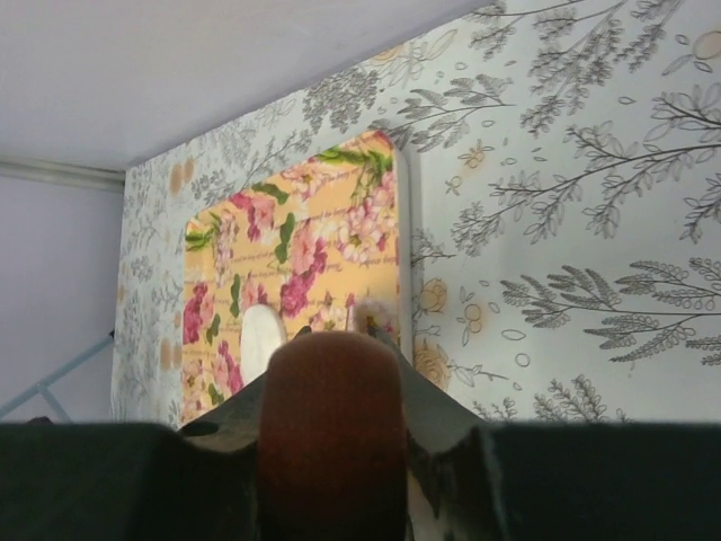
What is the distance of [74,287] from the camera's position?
779mm

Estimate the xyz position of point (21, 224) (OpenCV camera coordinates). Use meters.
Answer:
(-0.522, -0.070, 0.730)

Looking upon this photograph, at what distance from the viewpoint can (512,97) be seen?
0.218 meters

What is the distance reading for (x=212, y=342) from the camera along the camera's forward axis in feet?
1.435

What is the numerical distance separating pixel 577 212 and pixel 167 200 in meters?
0.498

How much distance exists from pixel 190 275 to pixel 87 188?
443 millimetres

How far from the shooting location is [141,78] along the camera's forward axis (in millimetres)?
380

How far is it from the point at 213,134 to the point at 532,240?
0.370 metres

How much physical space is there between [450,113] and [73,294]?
749 mm

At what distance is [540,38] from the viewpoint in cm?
20.9

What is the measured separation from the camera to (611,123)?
0.603 ft

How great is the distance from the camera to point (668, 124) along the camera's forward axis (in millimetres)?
169

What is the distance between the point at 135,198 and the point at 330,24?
1.680ft

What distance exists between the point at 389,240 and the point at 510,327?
8.5 centimetres

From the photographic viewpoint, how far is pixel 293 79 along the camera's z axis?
0.358 metres

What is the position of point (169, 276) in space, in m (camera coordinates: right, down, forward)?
(-0.220, 0.007, 0.552)

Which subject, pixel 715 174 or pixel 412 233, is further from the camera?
pixel 412 233

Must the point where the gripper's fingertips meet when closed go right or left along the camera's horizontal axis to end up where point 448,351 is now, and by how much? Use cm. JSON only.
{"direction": "right", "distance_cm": 4.8}

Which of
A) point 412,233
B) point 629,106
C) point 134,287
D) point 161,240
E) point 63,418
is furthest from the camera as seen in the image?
point 63,418

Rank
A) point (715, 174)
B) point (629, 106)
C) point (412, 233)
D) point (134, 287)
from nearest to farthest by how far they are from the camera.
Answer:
1. point (715, 174)
2. point (629, 106)
3. point (412, 233)
4. point (134, 287)

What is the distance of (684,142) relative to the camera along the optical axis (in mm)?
165

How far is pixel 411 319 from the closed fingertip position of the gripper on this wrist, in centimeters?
11.0

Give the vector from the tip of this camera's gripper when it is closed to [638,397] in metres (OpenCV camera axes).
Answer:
(0.102, 0.024, 0.021)

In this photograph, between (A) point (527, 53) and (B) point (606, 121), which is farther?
(A) point (527, 53)

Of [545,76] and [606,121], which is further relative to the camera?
[545,76]

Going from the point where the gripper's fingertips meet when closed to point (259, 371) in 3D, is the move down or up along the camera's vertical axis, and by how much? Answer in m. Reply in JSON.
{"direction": "down", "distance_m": 0.055}

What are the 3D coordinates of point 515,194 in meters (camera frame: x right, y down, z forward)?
(0.067, -0.033, 0.213)
